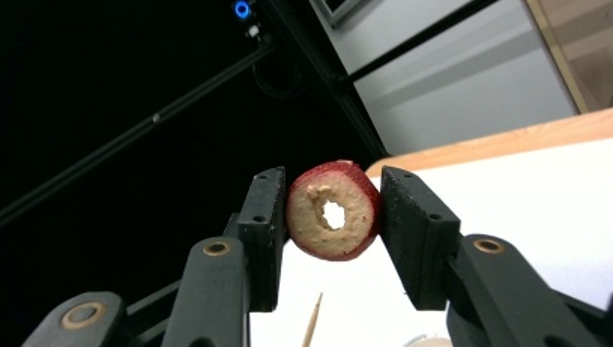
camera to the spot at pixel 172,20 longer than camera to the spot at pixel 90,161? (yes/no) Yes
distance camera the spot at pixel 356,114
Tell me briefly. Looks like 1529 mm.
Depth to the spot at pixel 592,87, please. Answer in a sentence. It's 1196 mm away.
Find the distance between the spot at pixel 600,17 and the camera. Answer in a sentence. The spot at pixel 600,17 sits about 1091 mm away.
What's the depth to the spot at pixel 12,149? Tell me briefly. Looks like 953 mm.
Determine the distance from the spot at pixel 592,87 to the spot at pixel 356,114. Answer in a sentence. It's about 885 mm.
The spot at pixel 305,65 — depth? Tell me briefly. 1440 mm or so.
